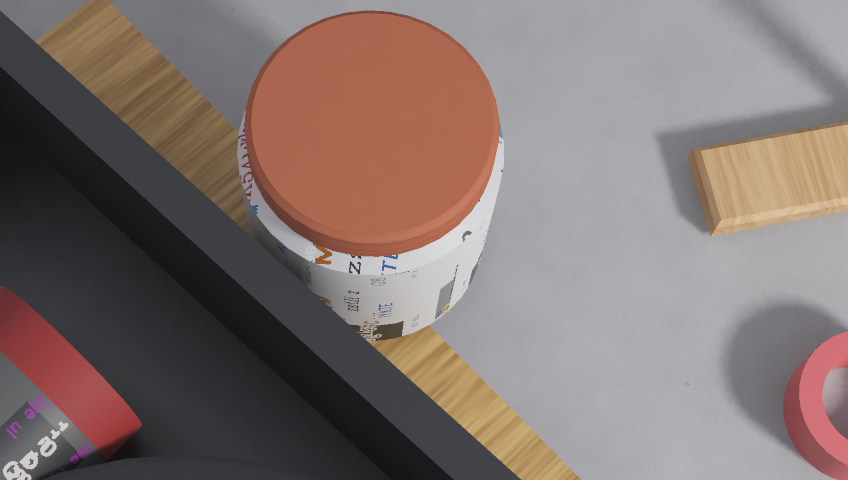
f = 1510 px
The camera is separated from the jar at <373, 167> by 0.424 m.
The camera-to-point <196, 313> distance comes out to 0.502 m.
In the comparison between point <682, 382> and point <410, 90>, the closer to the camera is point <410, 90>.
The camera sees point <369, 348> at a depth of 0.426 m.
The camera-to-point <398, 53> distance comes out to 0.436 m.
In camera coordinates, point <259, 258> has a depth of 0.434 m.
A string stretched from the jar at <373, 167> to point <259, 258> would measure 0.043 m.
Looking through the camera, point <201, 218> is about 0.437 m away.
